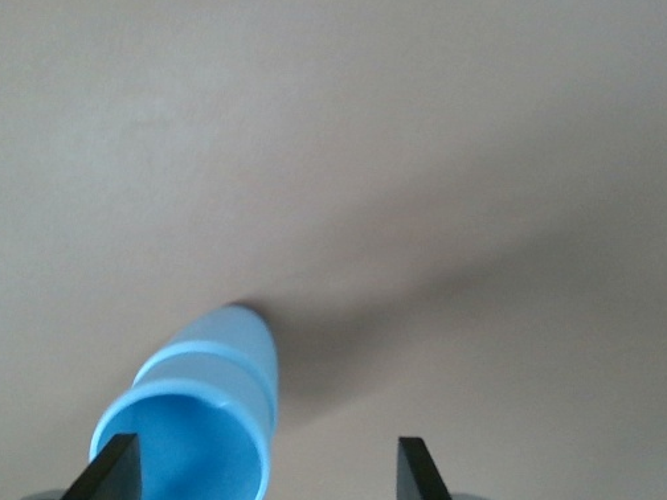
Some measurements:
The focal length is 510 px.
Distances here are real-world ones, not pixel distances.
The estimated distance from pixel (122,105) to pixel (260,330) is 17 centimeters.
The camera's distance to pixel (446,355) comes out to 37 centimeters.
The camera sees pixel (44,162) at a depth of 34 centimeters.
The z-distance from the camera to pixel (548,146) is 35 centimeters.
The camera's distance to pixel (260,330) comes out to 33 centimeters.
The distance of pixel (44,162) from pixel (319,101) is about 19 centimeters.
